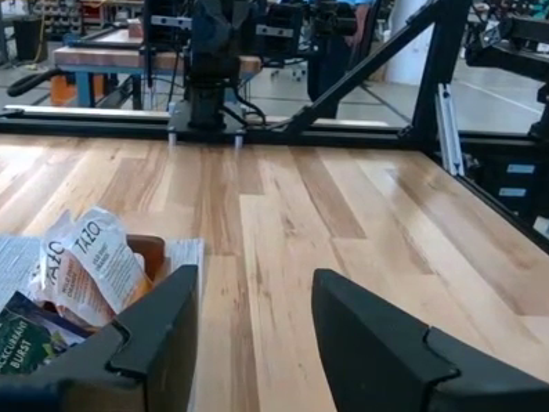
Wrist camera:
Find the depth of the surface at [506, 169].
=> about 0.838 meters
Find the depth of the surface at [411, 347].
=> about 0.071 meters
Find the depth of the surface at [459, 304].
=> about 0.400 meters
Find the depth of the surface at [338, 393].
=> about 0.093 meters
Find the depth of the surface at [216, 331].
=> about 0.334 meters
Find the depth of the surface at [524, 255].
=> about 0.494 meters
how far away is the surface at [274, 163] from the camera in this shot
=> about 0.681 meters
